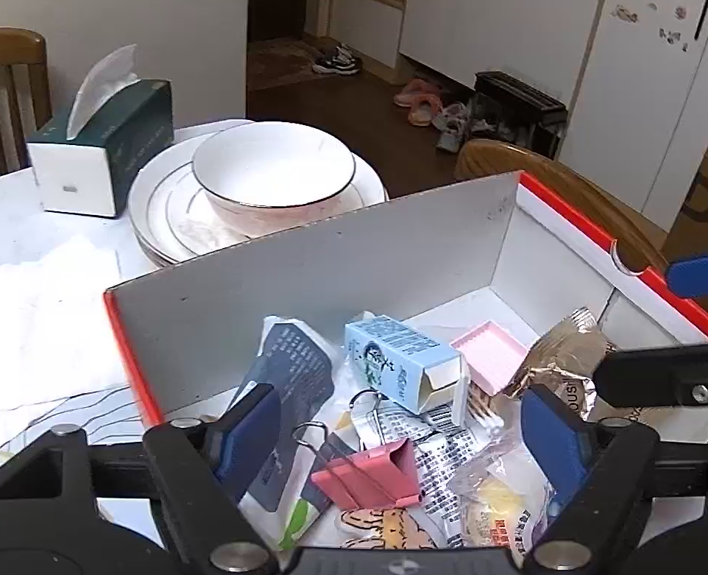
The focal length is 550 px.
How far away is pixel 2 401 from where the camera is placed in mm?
305

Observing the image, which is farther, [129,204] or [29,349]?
[129,204]

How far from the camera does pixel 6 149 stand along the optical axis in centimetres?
97.2

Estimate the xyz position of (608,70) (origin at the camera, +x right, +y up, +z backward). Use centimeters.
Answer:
(87.1, 75.1, -165.9)

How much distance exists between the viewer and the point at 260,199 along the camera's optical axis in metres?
0.401

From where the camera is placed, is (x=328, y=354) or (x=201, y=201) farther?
(x=201, y=201)

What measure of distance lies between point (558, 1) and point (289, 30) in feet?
5.706

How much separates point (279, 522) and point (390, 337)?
12.4 cm

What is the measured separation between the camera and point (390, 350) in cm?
30.3

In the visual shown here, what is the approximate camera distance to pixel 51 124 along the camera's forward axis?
0.428 meters

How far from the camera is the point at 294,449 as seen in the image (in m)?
0.265

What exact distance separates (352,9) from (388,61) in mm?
390

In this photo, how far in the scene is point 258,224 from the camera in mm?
357

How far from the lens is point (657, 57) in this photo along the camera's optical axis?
148.6 cm

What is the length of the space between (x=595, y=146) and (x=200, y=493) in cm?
203.4

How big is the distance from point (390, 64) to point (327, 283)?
2544 mm

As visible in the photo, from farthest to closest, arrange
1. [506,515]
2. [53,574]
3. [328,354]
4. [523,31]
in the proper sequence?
1. [523,31]
2. [328,354]
3. [506,515]
4. [53,574]

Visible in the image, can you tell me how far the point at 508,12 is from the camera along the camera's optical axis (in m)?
1.902

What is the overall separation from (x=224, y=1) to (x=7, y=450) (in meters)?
1.138

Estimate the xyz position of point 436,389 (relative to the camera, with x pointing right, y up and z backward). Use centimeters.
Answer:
(4.4, -5.5, -29.0)

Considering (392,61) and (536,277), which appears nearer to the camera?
(536,277)

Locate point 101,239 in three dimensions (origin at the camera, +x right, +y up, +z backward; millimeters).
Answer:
(-216, 38, -434)

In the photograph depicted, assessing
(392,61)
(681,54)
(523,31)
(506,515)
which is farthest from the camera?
(392,61)
